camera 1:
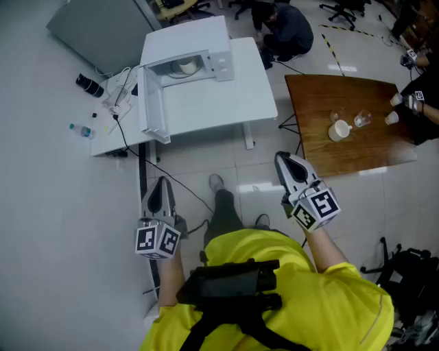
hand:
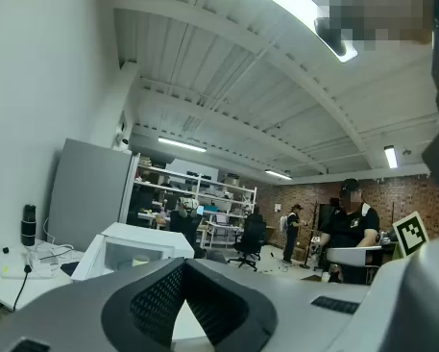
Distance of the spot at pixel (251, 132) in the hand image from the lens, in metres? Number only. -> 3.0
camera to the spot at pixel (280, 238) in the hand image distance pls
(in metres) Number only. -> 5.0
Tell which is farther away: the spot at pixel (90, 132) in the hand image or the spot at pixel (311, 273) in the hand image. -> spot at pixel (311, 273) in the hand image
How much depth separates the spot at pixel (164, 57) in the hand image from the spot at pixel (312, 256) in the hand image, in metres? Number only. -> 2.0
